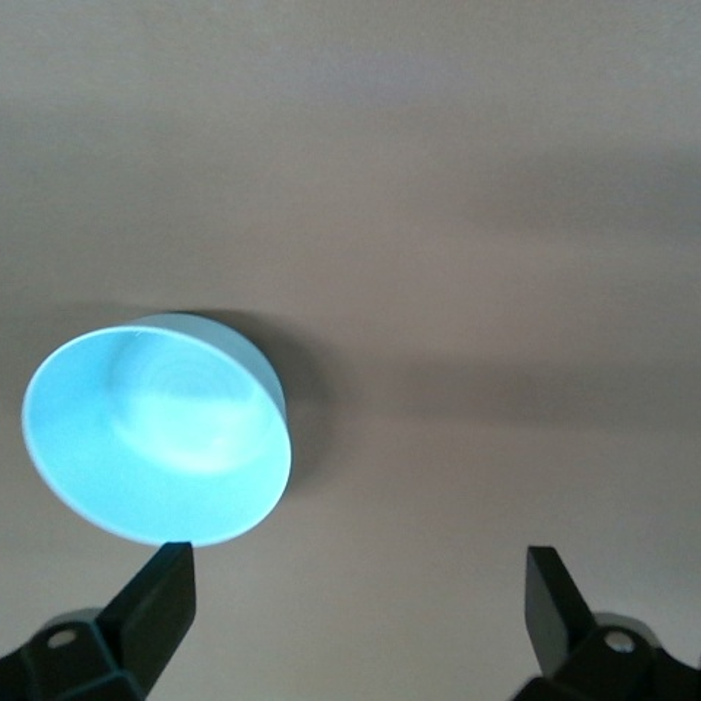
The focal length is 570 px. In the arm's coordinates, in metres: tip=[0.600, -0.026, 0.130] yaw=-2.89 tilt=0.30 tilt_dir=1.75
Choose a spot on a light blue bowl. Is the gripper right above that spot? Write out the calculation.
Light blue bowl: at (156, 430)
Going straight down, the gripper lands at: (383, 364)
Gap right in the image ≈ -0.122 m
Gap up in the image ≈ -0.039 m
Image right, in the arm's axes = (cos(yaw), sin(yaw)) = (cos(-2.89), sin(-2.89)) = (-0.969, -0.249)
Image up, in the arm's axes = (-sin(yaw), cos(yaw)) = (0.249, -0.969)
Move = gap right × image right + gap up × image up = -0.122 × (-0.969, -0.249) + (-0.039) × (0.249, -0.969) = (0.109, 0.068) m
Goal = tip + move = (0.600, -0.026) + (0.109, 0.068) = (0.709, 0.042) m
Distance to move = √(0.109² + 0.068²) = 0.128 m
Lined up (within 0.02 m)? 0.128 ≥ 0.02, so no
